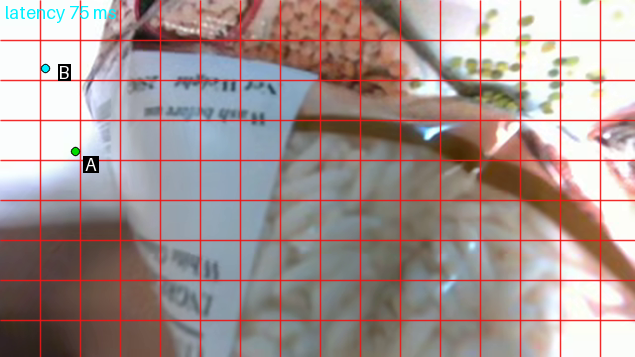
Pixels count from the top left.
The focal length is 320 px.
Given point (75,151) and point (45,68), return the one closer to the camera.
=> point (45,68)
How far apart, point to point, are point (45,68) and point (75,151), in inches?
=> ~5.1 in
